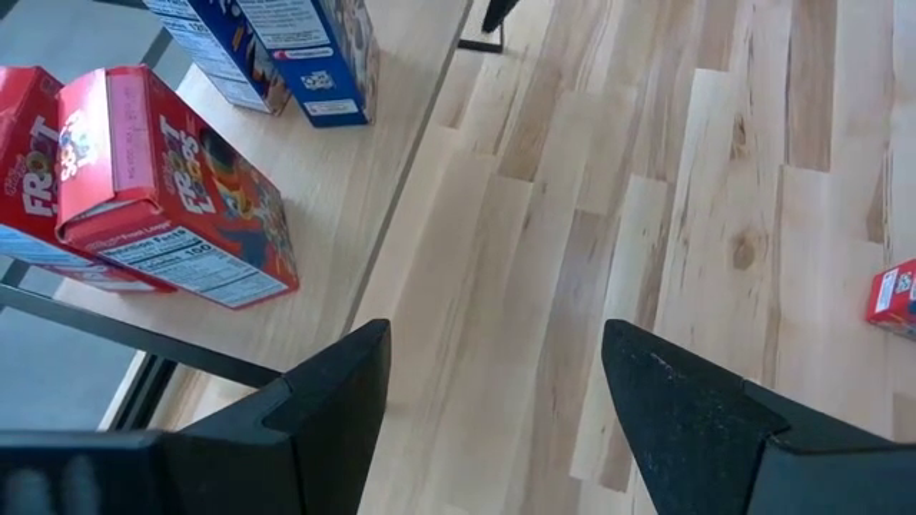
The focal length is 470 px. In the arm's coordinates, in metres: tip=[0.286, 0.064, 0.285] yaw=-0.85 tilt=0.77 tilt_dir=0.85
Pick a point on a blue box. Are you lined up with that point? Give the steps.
Blue box: pixel (317, 36)
Spot straight below the gripper: (519, 428)
Error right in the image ~ -0.094 m
Error up in the image ~ 0.182 m
Image right, in the arm's axes = (cos(yaw), sin(yaw)) = (cos(-0.85), sin(-0.85)) = (0.660, -0.751)
Image up, in the arm's axes = (-sin(yaw), cos(yaw)) = (0.751, 0.660)
Move = error right * image right + error up * image up = -0.094 * (0.660, -0.751) + 0.182 * (0.751, 0.660) = (0.075, 0.191) m
New position = tip + move = (0.286, 0.064) + (0.075, 0.191) = (0.361, 0.255) m
Distance to move = sqrt(0.075**2 + 0.191**2) = 0.205 m
Lined up (within 0.02 m)? 0.205 >= 0.02, so no
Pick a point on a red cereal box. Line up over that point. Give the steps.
Red cereal box: pixel (30, 87)
Spot straight below the gripper: (519, 428)
Error right in the image ~ -0.202 m
Error up in the image ~ 0.124 m
Image right, in the arm's axes = (cos(yaw), sin(yaw)) = (cos(-0.85), sin(-0.85)) = (0.660, -0.751)
Image up, in the arm's axes = (-sin(yaw), cos(yaw)) = (0.751, 0.660)
Move = error right * image right + error up * image up = -0.202 * (0.660, -0.751) + 0.124 * (0.751, 0.660) = (-0.040, 0.234) m
New position = tip + move = (0.286, 0.064) + (-0.040, 0.234) = (0.246, 0.298) m
Distance to move = sqrt((-0.040)**2 + 0.234**2) = 0.237 m
Lined up to begin with (within 0.02 m)? 0.237 >= 0.02, so no
